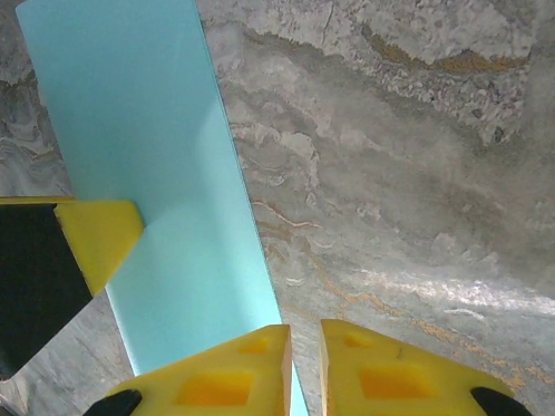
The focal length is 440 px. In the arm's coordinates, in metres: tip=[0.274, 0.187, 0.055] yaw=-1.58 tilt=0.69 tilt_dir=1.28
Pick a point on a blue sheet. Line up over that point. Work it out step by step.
Blue sheet: pixel (117, 48)
Going straight down, the gripper lands at: (393, 270)
Offset right in the picture ≈ -0.122 m
Offset up in the picture ≈ 0.065 m
Picture right, in the arm's axes = (cos(yaw), sin(yaw)) = (cos(-1.58), sin(-1.58)) = (-0.009, -1.000)
Picture up, in the arm's axes = (-sin(yaw), cos(yaw)) = (1.000, -0.009)
Move = offset right × picture right + offset up × picture up = -0.122 × (-0.009, -1.000) + 0.065 × (1.000, -0.009) = (0.066, 0.121) m
New position = tip + move = (0.274, 0.187) + (0.066, 0.121) = (0.340, 0.308) m
Distance to move = √(0.066² + 0.121²) = 0.138 m
Lined up before the move (within 0.02 m)? 0.138 ≥ 0.02, so no
